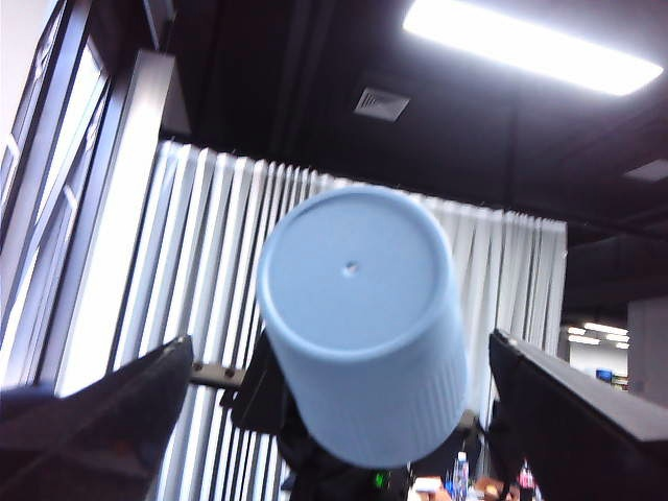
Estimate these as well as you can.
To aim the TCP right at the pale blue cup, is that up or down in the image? up
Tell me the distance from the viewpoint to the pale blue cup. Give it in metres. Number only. 0.13
